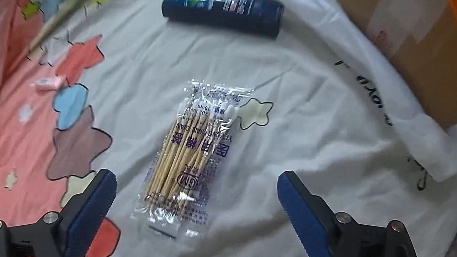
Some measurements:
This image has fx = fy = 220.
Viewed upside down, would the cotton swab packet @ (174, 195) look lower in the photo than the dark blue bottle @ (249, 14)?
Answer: no
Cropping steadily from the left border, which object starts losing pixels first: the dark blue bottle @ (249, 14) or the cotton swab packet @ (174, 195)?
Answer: the cotton swab packet
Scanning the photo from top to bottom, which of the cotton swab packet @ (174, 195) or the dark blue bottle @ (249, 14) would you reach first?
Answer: the dark blue bottle
